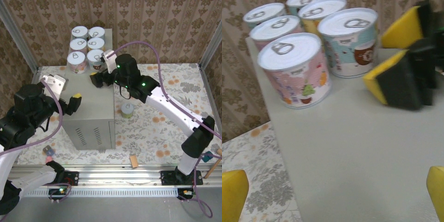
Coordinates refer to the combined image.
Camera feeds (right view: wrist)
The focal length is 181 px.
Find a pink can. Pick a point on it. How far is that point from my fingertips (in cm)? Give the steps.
Where the fingertips would meet: pixel (337, 177), depth ≈ 9.4 cm
Pink can: pixel (295, 69), depth ≈ 18.5 cm
Forward = object depth - fingertip depth = 18.5 - 9.4 = 9.1 cm
Right of the fingertips ≈ -4.1 cm
Down from the fingertips ≈ -7.7 cm
Distance = √(forward² + right² + down²) = √(9.1² + (-4.1)² + (-7.7)²) = 12.6 cm
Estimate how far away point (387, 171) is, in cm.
15.4
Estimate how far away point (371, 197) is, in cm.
14.3
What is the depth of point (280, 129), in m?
0.211
